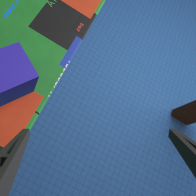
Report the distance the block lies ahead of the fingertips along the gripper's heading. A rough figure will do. roughly 4 inches
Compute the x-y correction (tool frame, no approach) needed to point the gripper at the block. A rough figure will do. left: 3 inches; up: 0 inches
